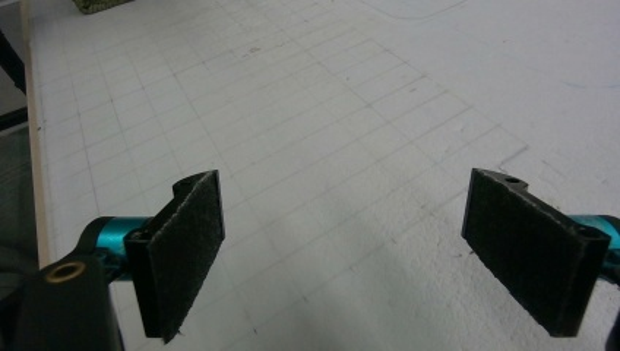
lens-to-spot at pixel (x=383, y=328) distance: 12.5 cm.
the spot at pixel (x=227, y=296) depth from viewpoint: 13.9 cm.
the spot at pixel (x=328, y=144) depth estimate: 18.6 cm.
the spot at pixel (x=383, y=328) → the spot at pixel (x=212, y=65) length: 21.7 cm.
